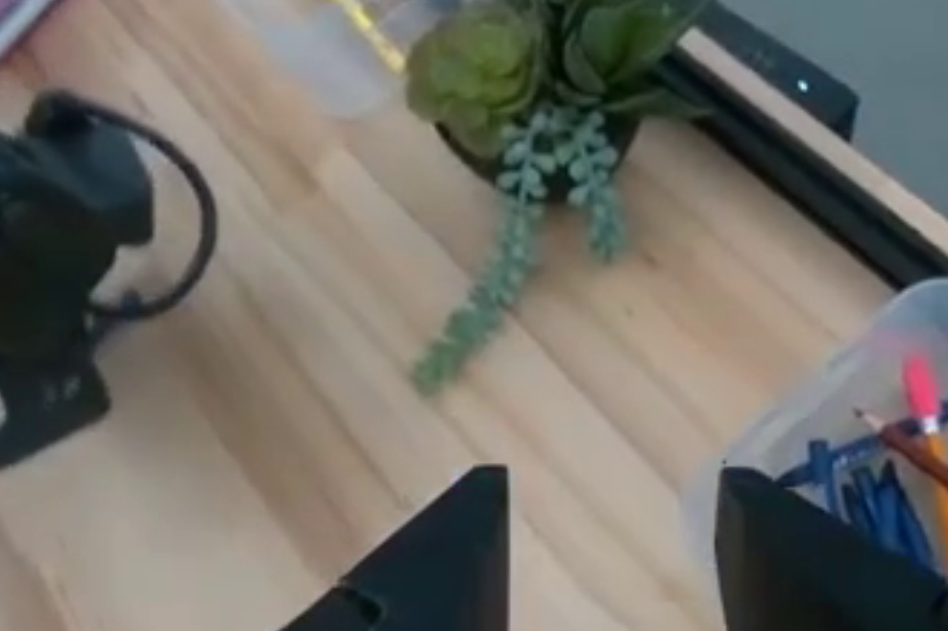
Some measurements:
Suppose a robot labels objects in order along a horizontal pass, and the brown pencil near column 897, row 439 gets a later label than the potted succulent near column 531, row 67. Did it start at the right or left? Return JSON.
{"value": "left"}
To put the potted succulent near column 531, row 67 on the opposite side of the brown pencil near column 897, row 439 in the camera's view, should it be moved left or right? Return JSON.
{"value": "right"}
